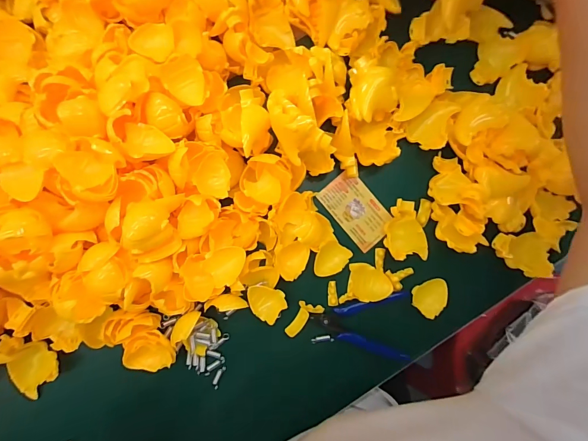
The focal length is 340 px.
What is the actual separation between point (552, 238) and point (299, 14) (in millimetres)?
385

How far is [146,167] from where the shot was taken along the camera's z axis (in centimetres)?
32.1

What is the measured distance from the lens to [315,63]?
1.154 feet

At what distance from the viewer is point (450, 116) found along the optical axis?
0.395 meters

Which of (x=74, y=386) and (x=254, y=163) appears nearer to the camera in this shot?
(x=254, y=163)

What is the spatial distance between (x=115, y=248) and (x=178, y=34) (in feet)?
0.733

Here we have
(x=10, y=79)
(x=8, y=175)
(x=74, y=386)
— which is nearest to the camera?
(x=8, y=175)

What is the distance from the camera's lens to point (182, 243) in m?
0.340

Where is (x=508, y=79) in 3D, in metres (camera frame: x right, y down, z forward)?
(0.259, -0.171, 0.417)

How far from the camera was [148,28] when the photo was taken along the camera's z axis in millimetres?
336

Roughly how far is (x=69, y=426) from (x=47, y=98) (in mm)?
395

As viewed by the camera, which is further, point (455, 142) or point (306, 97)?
point (455, 142)

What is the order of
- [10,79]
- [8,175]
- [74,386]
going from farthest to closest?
1. [74,386]
2. [10,79]
3. [8,175]

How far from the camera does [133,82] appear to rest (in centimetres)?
30.4

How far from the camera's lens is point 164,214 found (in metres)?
0.321

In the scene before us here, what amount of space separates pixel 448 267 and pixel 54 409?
20.23 inches

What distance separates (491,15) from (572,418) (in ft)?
1.392

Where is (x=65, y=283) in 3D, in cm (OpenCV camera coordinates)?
(-21.6, 5.9, 31.3)

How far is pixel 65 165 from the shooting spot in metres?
0.282

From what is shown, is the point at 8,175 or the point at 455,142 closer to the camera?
the point at 8,175

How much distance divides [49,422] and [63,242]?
0.875ft

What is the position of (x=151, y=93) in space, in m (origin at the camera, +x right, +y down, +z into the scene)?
(-0.135, -0.120, 0.317)

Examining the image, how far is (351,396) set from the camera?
0.407 m
